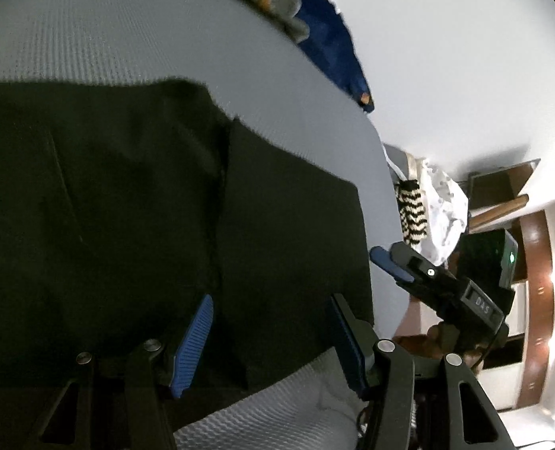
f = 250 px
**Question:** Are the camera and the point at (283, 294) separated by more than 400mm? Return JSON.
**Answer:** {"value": false}

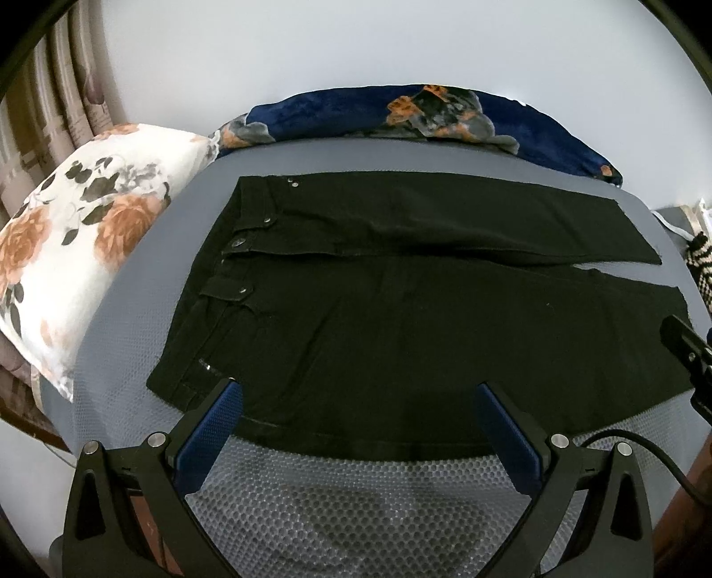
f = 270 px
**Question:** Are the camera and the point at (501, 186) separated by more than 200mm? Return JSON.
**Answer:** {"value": true}

